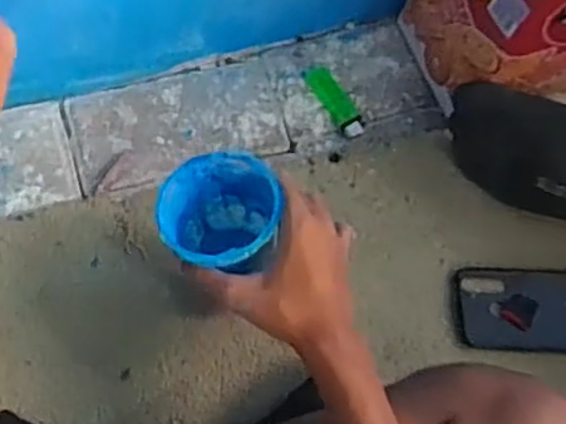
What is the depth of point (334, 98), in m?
0.721
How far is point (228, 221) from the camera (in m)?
0.532
